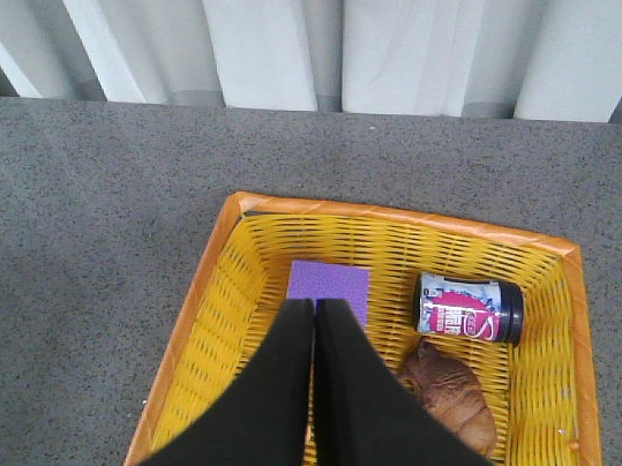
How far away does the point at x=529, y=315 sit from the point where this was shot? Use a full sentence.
Along the camera's viewing axis, the point at x=529, y=315 is 18.0 inches out.
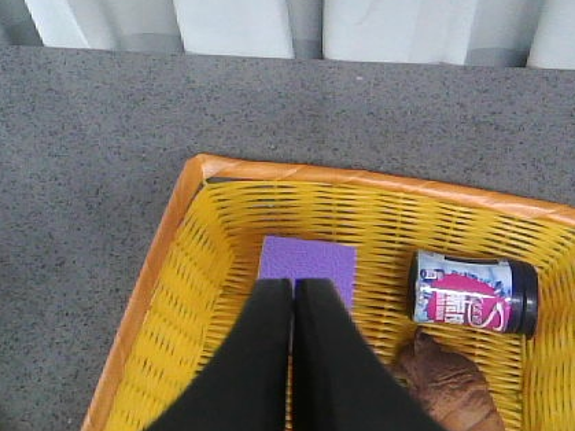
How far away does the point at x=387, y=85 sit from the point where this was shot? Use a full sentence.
Along the camera's viewing axis, the point at x=387, y=85 is 22.9 inches out.
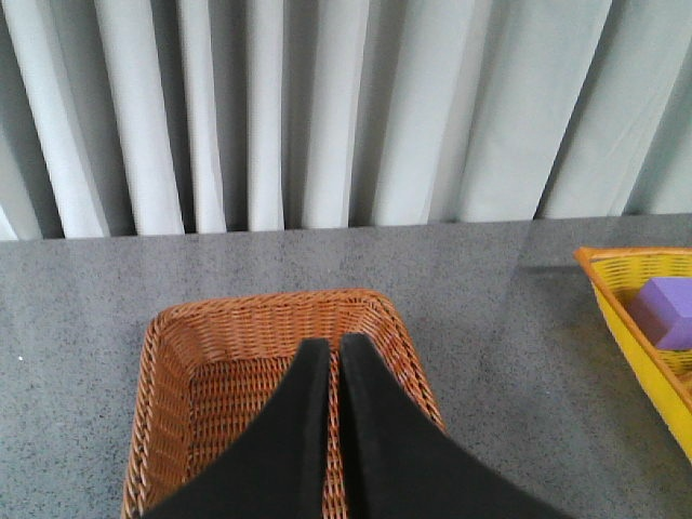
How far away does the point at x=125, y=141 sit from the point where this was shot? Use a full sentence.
Along the camera's viewing axis, the point at x=125, y=141 is 25.5 inches out.
